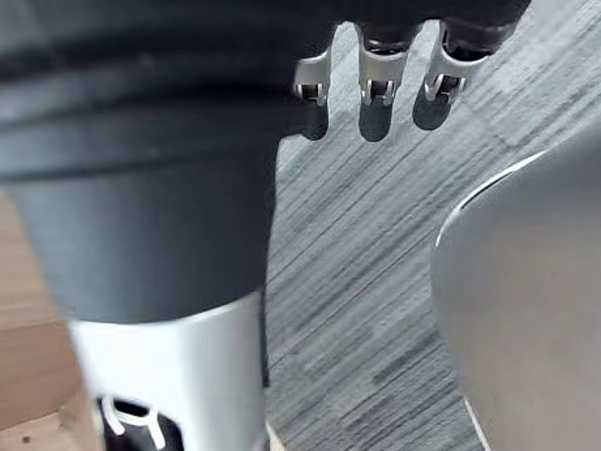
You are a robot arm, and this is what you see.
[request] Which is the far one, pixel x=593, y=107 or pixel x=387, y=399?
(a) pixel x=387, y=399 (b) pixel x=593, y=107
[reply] (a)
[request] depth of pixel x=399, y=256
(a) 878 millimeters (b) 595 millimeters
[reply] (b)
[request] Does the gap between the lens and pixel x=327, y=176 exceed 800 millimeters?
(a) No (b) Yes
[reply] (a)
